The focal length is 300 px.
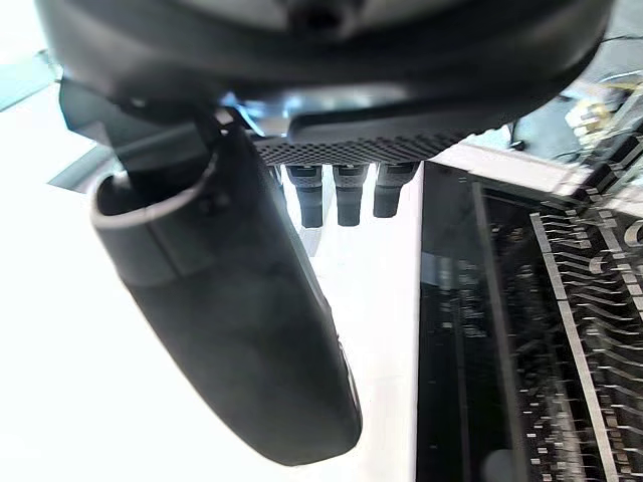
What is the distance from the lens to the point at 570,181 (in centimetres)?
51.7

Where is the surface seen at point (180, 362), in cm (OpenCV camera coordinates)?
(-3.1, 2.4, 6.3)

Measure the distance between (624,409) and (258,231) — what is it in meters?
0.462

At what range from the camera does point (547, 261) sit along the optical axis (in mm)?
444

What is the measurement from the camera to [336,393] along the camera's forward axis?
0.268 feet

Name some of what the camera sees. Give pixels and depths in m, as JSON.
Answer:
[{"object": "rack", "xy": [574, 301], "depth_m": 0.401}]

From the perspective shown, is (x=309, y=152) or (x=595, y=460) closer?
(x=309, y=152)

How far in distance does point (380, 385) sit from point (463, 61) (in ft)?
0.856

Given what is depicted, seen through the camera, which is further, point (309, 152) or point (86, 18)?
point (309, 152)

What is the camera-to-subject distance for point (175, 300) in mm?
55

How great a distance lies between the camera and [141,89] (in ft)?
0.146

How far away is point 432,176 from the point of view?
0.516 m

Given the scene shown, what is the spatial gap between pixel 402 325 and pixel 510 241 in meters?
0.279

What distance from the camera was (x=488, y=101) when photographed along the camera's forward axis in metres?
0.052

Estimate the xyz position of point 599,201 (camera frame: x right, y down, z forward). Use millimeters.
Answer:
(458, -76, 503)

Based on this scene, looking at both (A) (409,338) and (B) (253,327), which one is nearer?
(B) (253,327)

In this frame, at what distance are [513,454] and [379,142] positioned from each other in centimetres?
34.4

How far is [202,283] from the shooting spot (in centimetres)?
5.4
